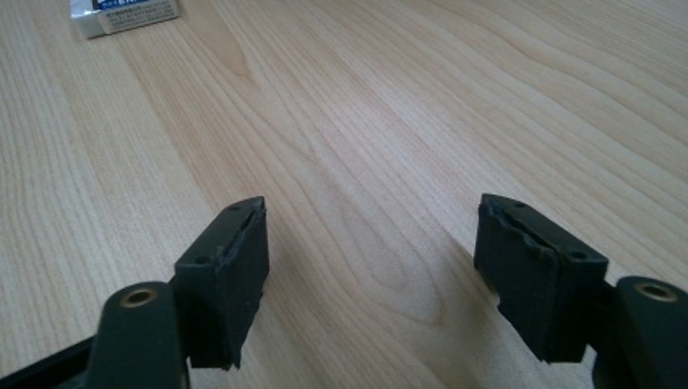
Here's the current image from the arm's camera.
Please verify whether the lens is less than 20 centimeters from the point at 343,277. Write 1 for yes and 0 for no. 1
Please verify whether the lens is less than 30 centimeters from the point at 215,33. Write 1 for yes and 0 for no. 1
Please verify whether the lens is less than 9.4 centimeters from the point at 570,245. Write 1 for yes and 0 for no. 1
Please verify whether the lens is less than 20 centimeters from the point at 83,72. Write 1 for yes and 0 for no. 1
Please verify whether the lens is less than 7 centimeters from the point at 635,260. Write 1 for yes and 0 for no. 0
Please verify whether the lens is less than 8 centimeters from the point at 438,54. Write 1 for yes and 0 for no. 0
